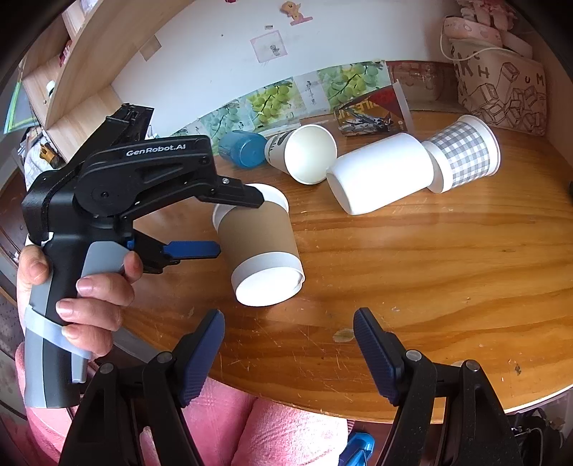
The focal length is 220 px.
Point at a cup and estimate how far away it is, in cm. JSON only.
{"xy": [259, 244], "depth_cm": 14.9}
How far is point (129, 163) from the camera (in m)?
0.081
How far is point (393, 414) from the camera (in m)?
0.097
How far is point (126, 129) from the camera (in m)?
0.106
